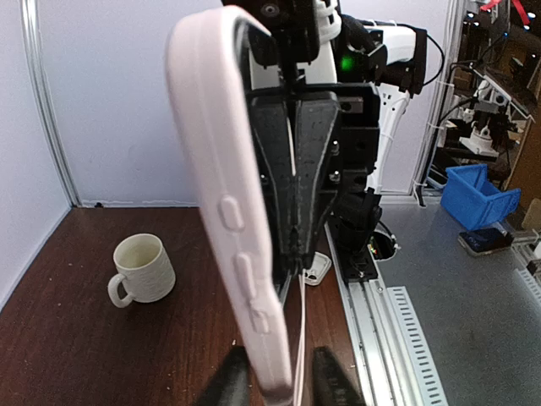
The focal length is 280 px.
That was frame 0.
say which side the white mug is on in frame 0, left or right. left
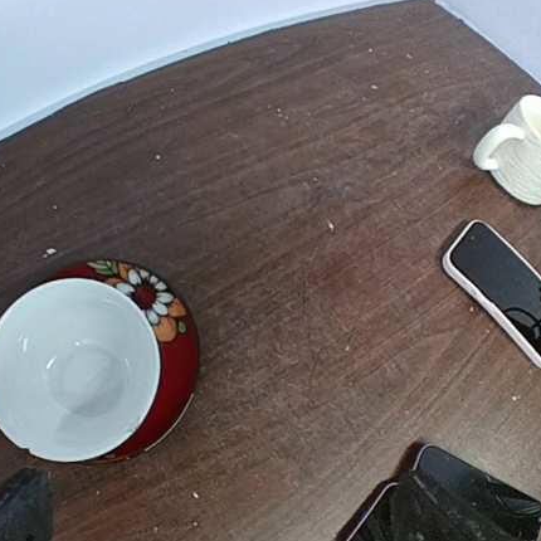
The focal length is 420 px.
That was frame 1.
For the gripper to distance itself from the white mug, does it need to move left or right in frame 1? left
